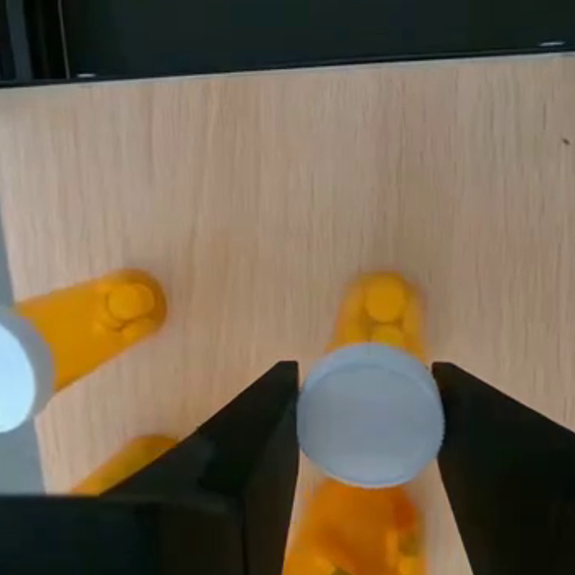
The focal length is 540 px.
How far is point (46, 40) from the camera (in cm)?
19.0
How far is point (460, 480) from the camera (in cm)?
8.9
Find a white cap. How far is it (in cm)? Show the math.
Location: (369, 414)
Opposite edges: (297, 415), (442, 415)
Size in pixels = 442 − 297 = 145 px
Actual size ≈ 2.4 cm
Depth = focal length × actual size ÷ size in pixels = 540 × 2.4 ÷ 145 = 8.9 cm
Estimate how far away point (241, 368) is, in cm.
16.0
